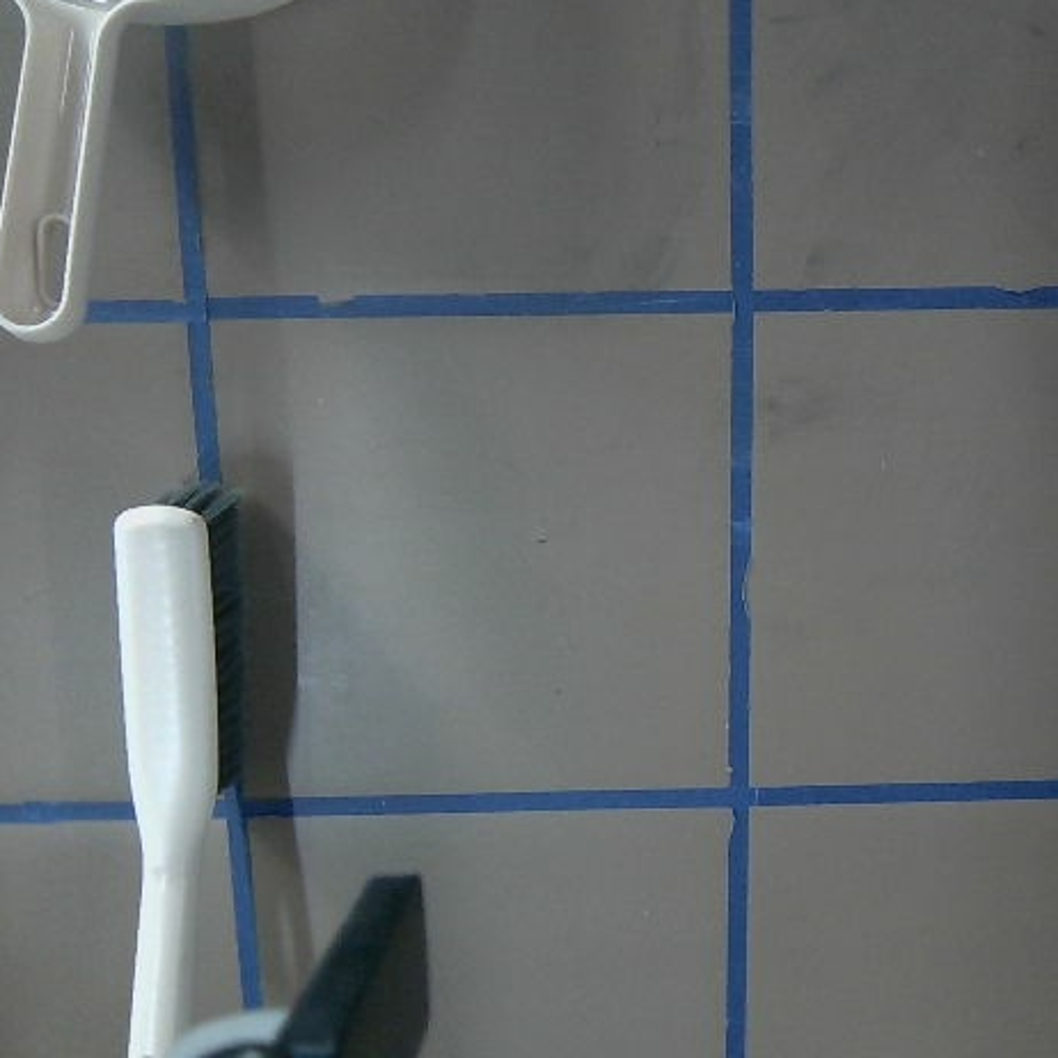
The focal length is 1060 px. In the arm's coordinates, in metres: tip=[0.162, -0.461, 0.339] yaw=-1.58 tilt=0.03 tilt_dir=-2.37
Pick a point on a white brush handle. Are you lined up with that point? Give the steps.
White brush handle: pixel (163, 566)
Spot straight below the gripper: (679, 553)
Gap right in the picture ≈ -0.214 m
Gap up in the picture ≈ 0.007 m
Picture right, in the arm's axes = (cos(yaw), sin(yaw)) = (cos(-1.58), sin(-1.58)) = (-0.009, -1.000)
Picture up, in the arm's axes = (-sin(yaw), cos(yaw)) = (1.000, -0.009)
Move = gap right · picture right + gap up · picture up = -0.214 · (-0.009, -1.000) + 0.007 · (1.000, -0.009) = (0.009, 0.214) m
Goal = tip + move = (0.162, -0.461) + (0.009, 0.214) = (0.171, -0.247) m
Length of the move = √(0.009² + 0.214²) = 0.214 m
Lined up (within 0.02 m)? 0.214 ≥ 0.02, so no
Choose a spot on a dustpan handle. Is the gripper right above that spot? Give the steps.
Dustpan handle: pixel (51, 186)
Spot straight below the gripper: (679, 553)
Gap right in the picture ≈ -0.238 m
Gap up in the picture ≈ 0.158 m
Picture right, in the arm's axes = (cos(yaw), sin(yaw)) = (cos(-1.58), sin(-1.58)) = (-0.009, -1.000)
Picture up, in the arm's axes = (-sin(yaw), cos(yaw)) = (1.000, -0.009)
Move = gap right · picture right + gap up · picture up = -0.238 · (-0.009, -1.000) + 0.158 · (1.000, -0.009) = (0.160, 0.237) m
Goal = tip + move = (0.162, -0.461) + (0.160, 0.237) = (0.322, -0.224) m
Length of the move = √(0.160² + 0.237²) = 0.286 m
Lined up (within 0.02 m)? 0.286 ≥ 0.02, so no
